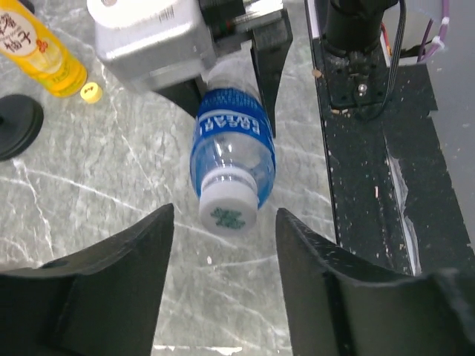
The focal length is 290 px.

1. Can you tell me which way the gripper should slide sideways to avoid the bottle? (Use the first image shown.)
Right.
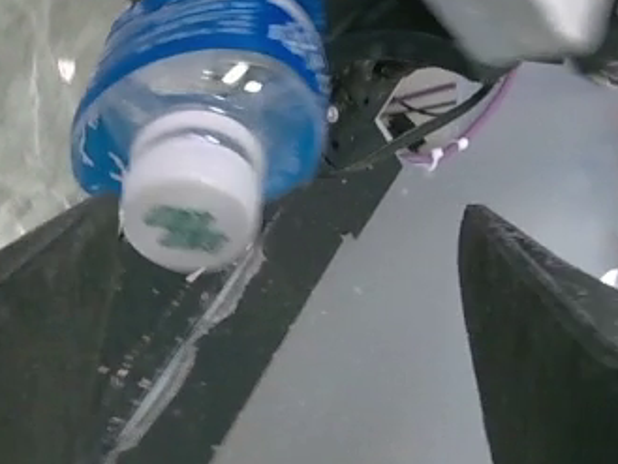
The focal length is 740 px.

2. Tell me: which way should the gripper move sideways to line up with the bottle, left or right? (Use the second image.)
Left.
